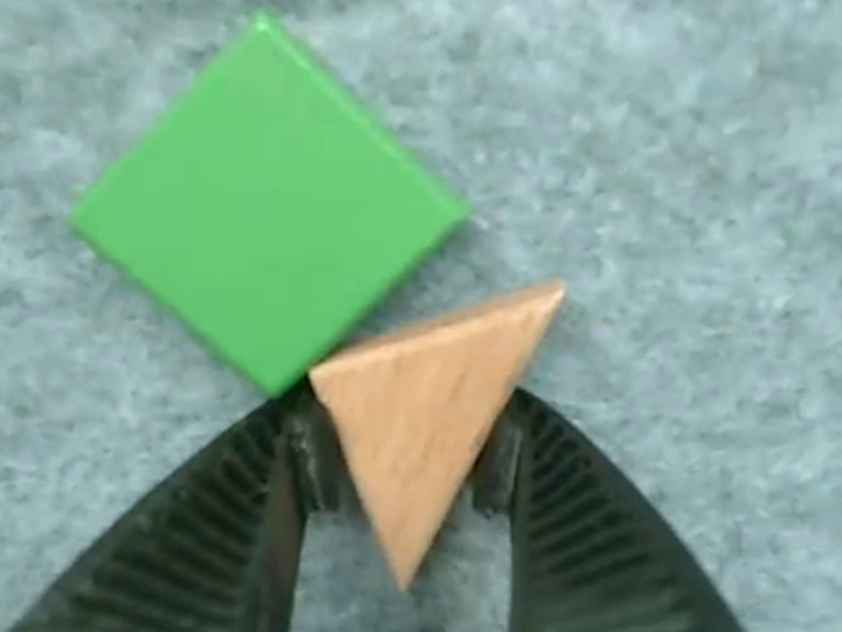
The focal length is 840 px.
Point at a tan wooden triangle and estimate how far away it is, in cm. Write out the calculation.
Position in the image: (413, 398)
Edge pixels: (333, 356), (486, 438)
Apparent size = sqrt((486 - 333)^2 + (438 - 356)^2) = 174 px
Physical size: about 2.2 cm
Distance = focal length * physical size / apparent size = 840 * 2.2 / 174 = 10.6 cm
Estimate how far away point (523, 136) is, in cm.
11.0
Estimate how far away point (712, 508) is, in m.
0.125
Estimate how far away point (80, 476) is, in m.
0.120
